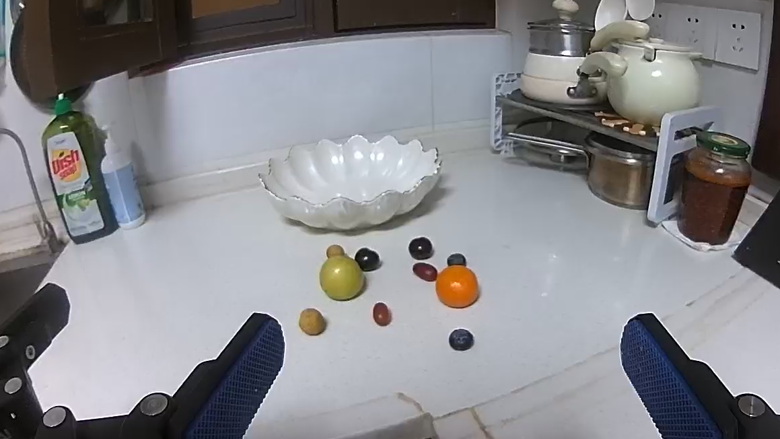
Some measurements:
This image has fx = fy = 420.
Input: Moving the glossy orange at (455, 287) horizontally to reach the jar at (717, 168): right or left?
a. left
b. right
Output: b.
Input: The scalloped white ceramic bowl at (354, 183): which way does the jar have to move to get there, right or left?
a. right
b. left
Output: b.
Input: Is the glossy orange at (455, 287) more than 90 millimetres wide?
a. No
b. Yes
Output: a.
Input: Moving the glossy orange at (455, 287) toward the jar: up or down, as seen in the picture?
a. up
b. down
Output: a.
